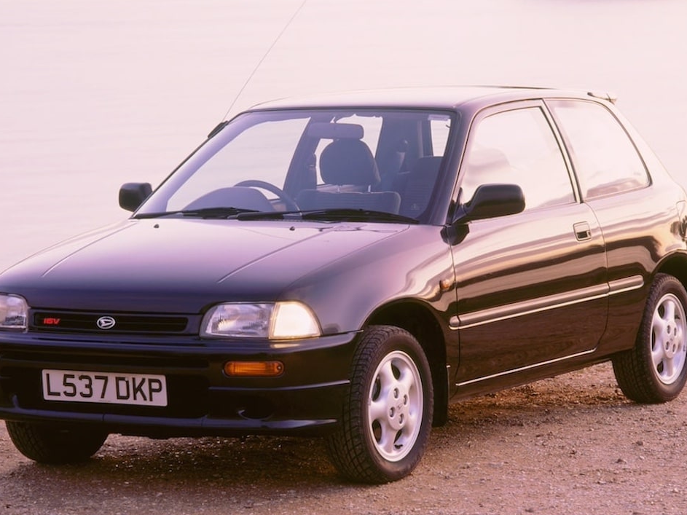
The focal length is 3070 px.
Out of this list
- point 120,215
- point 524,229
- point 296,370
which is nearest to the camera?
point 296,370

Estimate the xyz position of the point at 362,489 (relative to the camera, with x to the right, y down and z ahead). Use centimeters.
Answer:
(8, 100, 1320)

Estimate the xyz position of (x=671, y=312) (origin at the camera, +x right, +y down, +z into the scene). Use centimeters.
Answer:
(190, 32, 1778)

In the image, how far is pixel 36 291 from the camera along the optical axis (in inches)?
517

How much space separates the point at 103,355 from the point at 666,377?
5.93m

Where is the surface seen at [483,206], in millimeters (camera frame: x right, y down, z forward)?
(645, -235, 14164)

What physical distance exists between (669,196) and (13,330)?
5761 mm

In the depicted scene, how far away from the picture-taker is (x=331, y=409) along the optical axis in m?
12.6

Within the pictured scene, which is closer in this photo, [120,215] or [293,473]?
[293,473]

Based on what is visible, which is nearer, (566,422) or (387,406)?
(387,406)

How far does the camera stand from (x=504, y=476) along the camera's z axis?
13906 millimetres

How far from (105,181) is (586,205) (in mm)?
61837

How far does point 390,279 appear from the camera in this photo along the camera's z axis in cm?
1315

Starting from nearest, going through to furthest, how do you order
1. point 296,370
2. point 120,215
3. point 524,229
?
point 296,370, point 524,229, point 120,215

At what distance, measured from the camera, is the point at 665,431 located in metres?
15.9

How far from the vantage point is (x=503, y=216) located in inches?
584

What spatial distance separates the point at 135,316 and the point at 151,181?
62.0 metres

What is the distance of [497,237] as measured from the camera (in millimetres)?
14645

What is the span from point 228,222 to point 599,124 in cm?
366

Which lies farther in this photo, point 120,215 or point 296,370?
point 120,215

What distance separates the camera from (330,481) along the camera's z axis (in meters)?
13.6

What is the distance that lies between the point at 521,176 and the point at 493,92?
0.69 metres

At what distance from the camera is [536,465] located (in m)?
14.4
